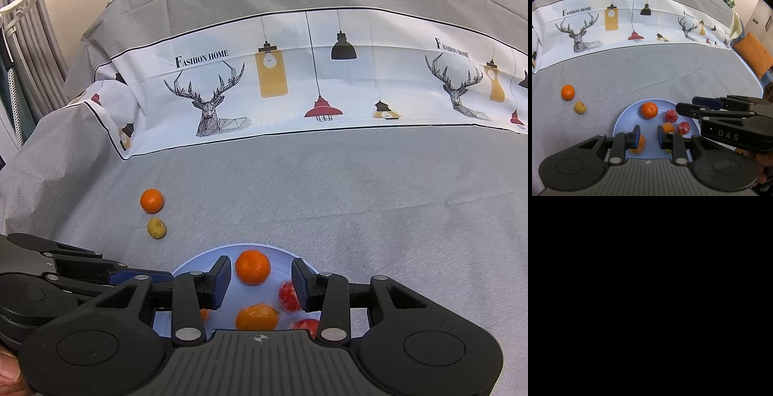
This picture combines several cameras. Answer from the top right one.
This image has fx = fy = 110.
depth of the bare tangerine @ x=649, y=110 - 0.249 m
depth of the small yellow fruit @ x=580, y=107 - 0.215 m
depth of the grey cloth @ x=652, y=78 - 0.345 m
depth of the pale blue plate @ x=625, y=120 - 0.235 m
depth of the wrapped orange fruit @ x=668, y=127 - 0.230 m
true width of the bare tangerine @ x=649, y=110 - 0.039 m
